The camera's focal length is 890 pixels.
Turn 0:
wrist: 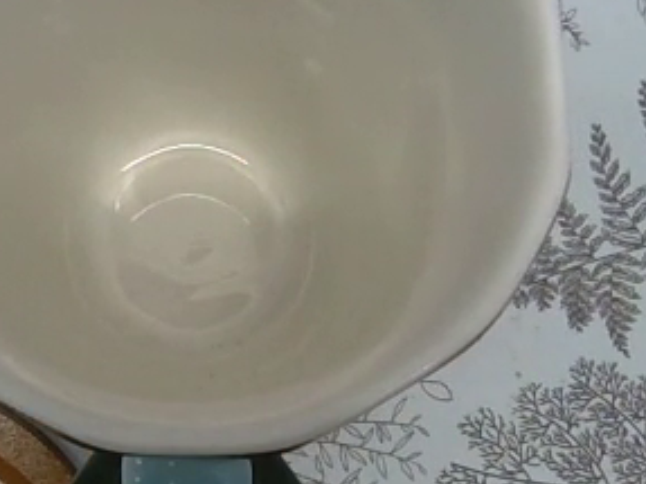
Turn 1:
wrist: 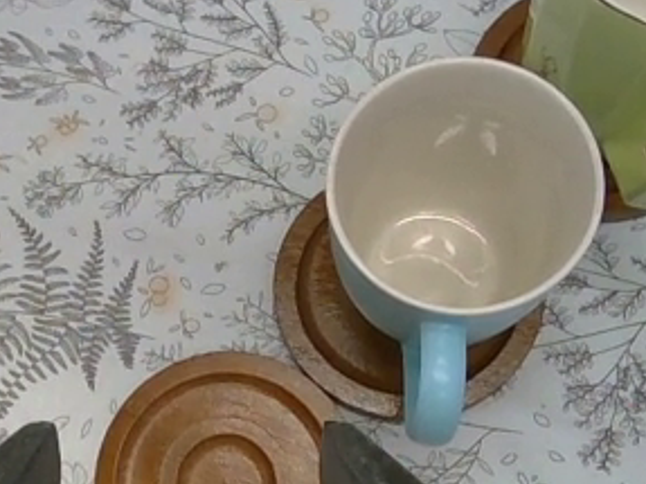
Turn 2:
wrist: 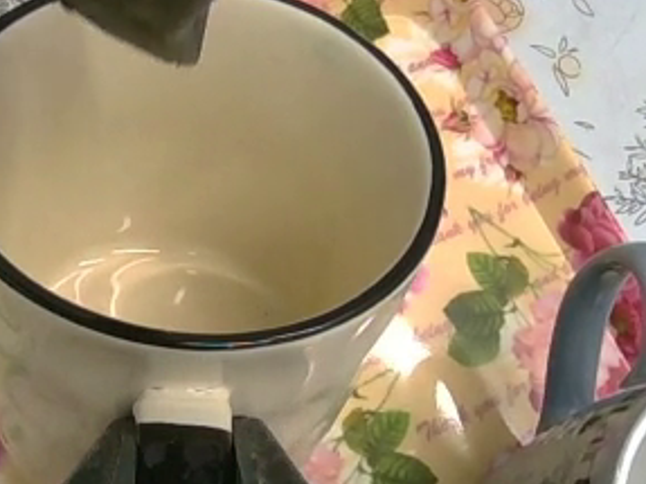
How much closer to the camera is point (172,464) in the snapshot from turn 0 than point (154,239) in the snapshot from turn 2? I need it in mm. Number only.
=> 102
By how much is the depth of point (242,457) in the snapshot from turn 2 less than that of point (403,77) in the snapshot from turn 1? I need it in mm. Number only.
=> 168
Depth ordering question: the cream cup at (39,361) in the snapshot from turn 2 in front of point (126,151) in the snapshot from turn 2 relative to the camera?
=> yes
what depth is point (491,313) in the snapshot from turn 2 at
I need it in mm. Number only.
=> 259
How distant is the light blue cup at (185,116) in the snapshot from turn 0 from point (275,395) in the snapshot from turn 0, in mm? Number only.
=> 53
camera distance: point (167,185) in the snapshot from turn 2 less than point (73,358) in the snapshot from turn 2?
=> no
